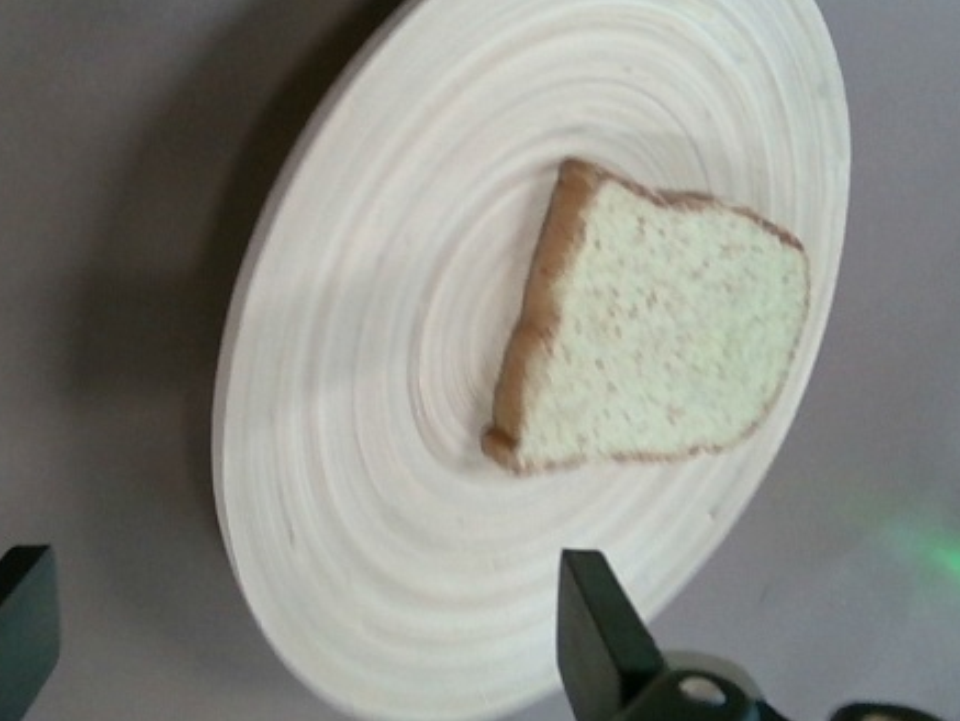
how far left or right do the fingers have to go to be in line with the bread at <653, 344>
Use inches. 5.0 in right, approximately.
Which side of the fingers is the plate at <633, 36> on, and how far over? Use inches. Best guess: 4.1 in right.
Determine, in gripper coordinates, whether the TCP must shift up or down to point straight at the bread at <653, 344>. Move up.
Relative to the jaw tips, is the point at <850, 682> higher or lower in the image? The point at <850, 682> is lower in the image.
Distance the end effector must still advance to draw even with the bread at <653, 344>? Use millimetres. 175 mm in the pointing direction.
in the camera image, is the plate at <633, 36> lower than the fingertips No.
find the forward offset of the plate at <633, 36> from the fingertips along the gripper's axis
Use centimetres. Estimated 14.0 cm.
